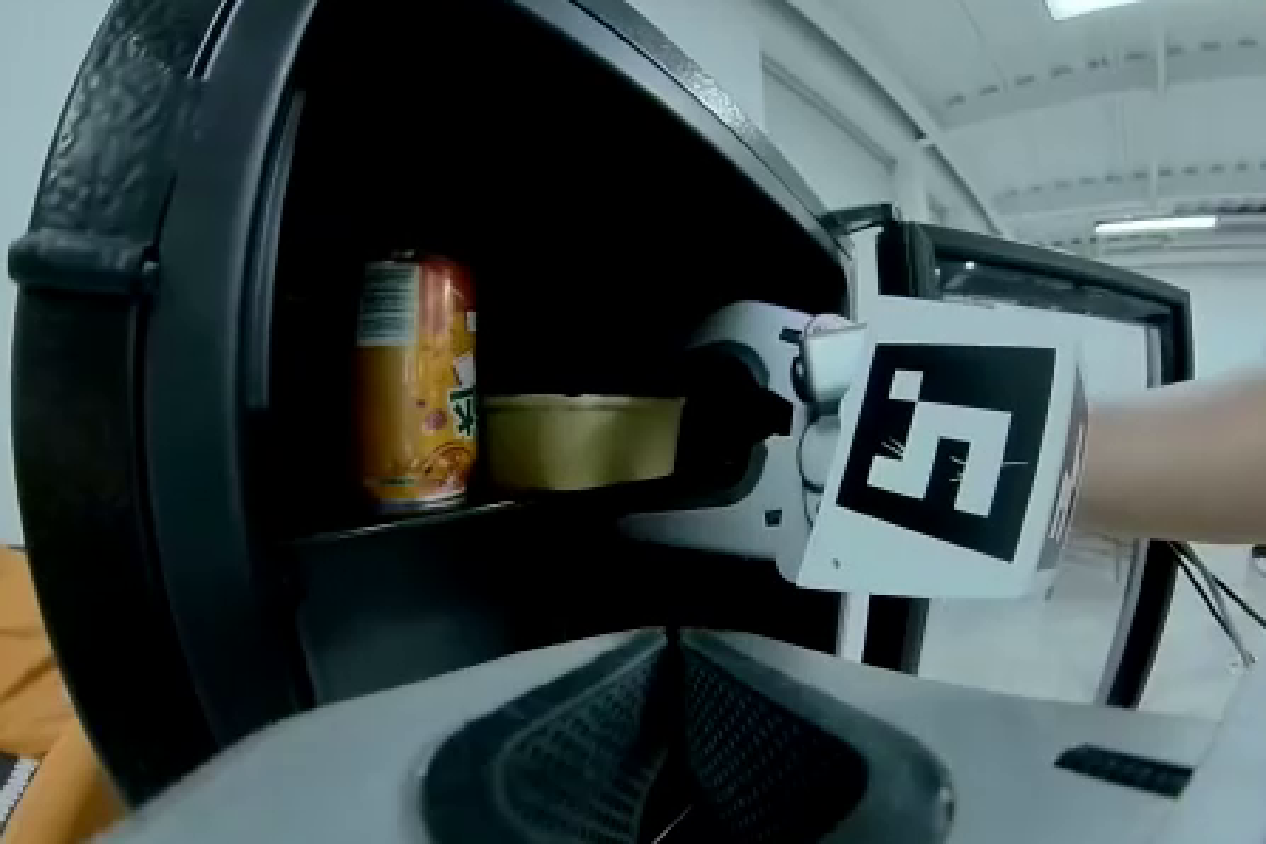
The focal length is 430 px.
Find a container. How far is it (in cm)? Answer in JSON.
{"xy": [576, 440], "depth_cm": 19.9}
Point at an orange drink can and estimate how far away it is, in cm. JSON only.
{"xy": [417, 378], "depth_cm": 16.2}
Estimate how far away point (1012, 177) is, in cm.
273.0
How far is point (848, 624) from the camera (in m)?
0.293
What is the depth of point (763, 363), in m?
0.179
